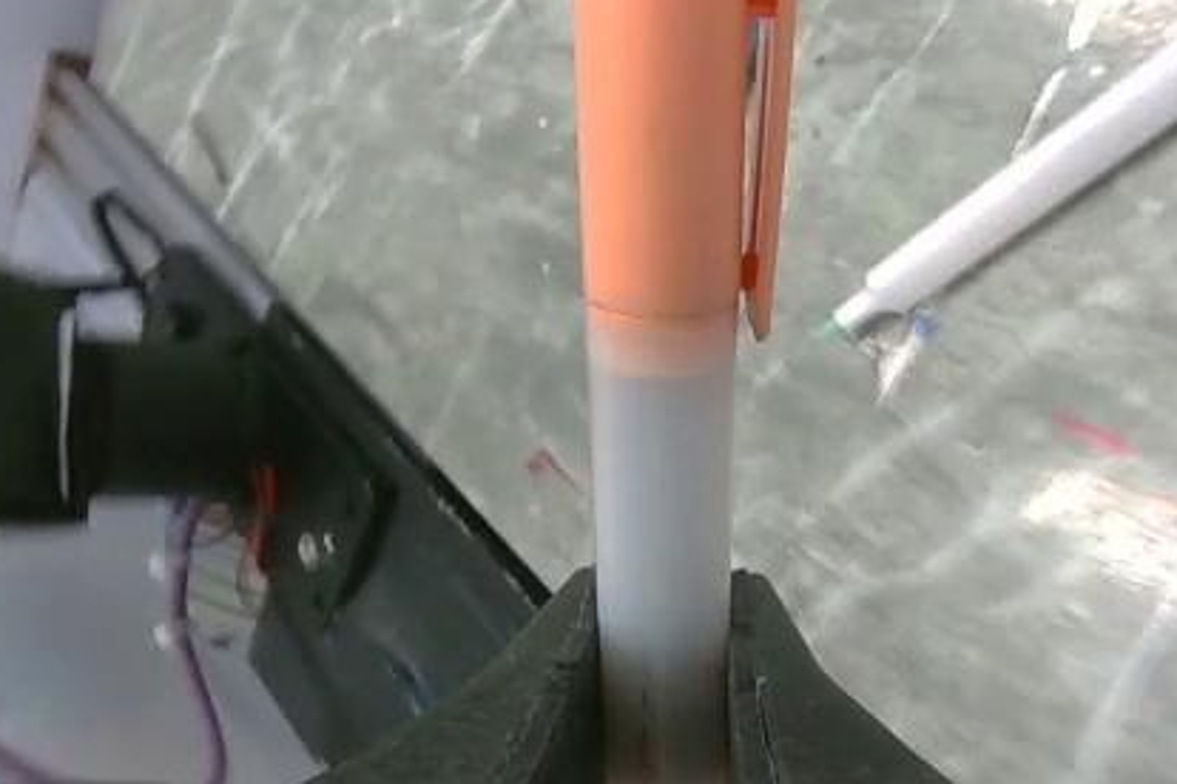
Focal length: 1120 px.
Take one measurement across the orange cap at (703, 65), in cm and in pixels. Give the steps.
True size ~ 1.8 cm
Edges: (578, 65), (791, 65)
Size in the image = 791 - 578 = 213 px
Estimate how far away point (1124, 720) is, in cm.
22.3
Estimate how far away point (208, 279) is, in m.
0.470
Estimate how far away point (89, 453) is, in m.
0.376
